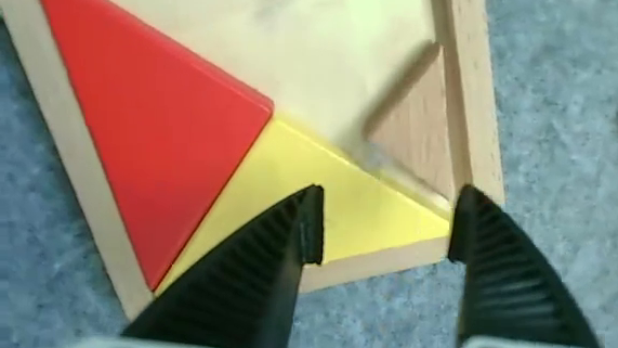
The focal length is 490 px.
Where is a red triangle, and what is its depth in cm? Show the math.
Pixel: (161, 130)
Edge pixels: (89, 127), (227, 74)
Apparent span = √((227 - 89)² + (127 - 74)²) = 148 px
Real span ≈ 3.9 cm
Depth = focal length · real span / apparent span = 490 · 3.9 / 148 = 12.9 cm
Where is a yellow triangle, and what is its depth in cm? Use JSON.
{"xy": [346, 216], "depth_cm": 14.4}
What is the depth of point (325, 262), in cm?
14.9
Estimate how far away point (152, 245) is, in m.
0.14
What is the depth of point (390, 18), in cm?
13.7
